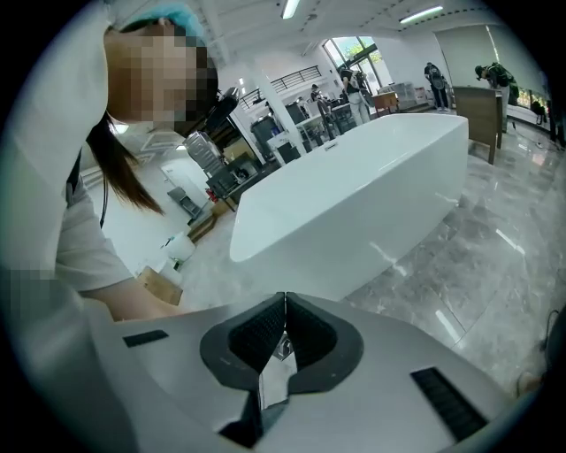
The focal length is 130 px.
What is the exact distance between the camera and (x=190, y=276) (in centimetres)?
182.4

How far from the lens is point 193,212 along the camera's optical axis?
353.7cm

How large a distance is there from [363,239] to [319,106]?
86.9cm

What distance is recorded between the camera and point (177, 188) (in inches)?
132.37

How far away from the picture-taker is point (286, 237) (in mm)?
347

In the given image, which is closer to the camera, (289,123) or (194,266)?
(194,266)

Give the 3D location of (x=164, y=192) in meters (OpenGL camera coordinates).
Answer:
(-3.503, 1.034, -3.023)

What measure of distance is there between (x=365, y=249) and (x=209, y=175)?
3231 mm

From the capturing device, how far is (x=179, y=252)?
2.343m

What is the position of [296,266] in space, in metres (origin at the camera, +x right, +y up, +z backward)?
(0.037, -0.125, -0.416)

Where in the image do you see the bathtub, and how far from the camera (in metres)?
(355, 194), 0.322 metres

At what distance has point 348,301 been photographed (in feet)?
2.058

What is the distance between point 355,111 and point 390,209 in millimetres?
3253

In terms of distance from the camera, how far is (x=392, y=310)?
47.6 centimetres

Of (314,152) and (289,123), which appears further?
(289,123)

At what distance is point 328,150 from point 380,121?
58.4cm

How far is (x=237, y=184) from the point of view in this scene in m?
2.933

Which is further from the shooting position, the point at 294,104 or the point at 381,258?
the point at 294,104
